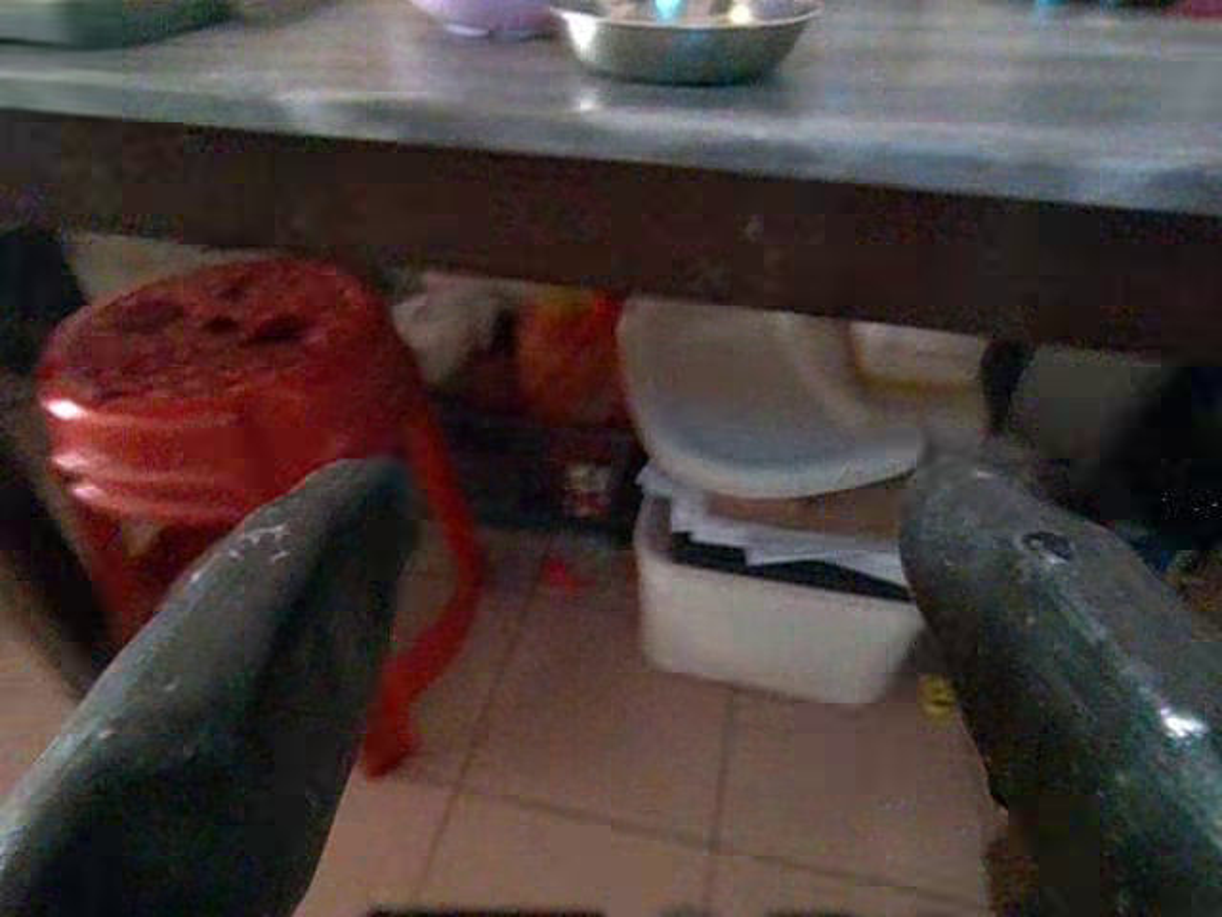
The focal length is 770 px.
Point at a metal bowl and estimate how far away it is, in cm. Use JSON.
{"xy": [697, 42], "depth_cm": 34.2}
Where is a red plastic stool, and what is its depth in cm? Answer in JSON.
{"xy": [201, 390], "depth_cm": 59.6}
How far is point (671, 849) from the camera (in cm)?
78.8
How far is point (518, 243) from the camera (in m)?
0.380
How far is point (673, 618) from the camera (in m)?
0.854
